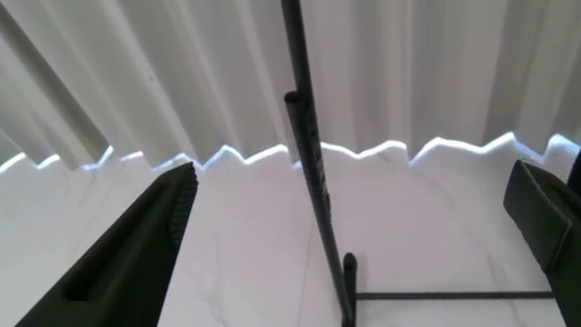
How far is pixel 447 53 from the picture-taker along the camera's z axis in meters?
1.105

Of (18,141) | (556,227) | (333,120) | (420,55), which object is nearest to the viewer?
(556,227)

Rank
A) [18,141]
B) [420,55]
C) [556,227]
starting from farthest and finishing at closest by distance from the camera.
[18,141], [420,55], [556,227]

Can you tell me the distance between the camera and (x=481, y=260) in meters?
1.070

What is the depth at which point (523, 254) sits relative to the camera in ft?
3.446

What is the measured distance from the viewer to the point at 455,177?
1.261 meters

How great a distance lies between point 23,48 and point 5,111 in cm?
29.0

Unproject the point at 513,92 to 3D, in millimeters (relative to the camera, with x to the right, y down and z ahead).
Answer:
(658, -210, 1169)

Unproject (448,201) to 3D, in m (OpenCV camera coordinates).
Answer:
(0.482, 0.117, 1.212)

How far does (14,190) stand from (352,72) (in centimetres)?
130.4

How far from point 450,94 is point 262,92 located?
566mm

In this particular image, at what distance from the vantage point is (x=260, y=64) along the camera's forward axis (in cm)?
117.4

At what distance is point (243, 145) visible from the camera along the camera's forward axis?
55.79 inches

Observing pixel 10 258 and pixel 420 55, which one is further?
pixel 10 258

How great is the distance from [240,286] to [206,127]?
552mm

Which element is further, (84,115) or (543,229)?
(84,115)

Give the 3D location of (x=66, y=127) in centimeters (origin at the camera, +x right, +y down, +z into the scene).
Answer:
(-78.7, -12.4, 149.5)

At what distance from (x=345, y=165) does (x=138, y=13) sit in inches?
29.69

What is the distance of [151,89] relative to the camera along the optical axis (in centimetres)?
131.2

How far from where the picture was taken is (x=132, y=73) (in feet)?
4.220

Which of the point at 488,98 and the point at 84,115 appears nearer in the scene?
the point at 488,98

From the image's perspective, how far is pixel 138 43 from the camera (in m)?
1.175

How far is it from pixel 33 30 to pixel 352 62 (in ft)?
2.992
